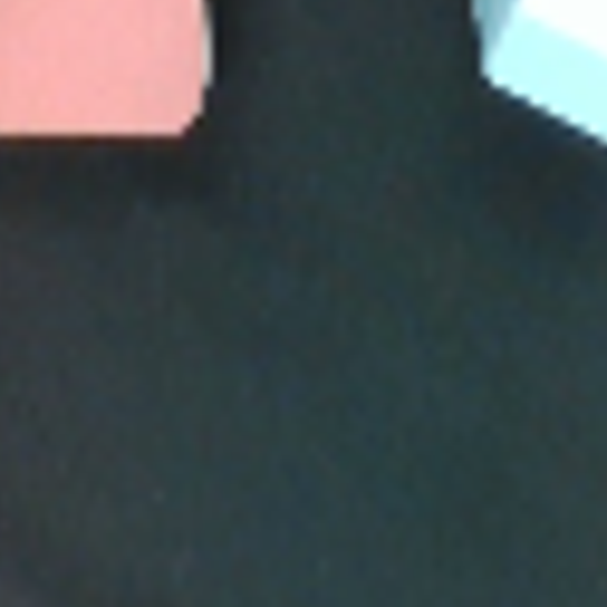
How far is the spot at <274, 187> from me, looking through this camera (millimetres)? approximately 321 mm
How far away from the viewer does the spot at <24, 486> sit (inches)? approximately 13.9 in
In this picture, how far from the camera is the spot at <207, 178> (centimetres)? approximately 32.2 cm
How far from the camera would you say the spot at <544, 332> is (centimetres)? approximately 32.5 cm
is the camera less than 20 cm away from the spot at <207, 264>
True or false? false
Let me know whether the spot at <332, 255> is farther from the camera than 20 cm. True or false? true
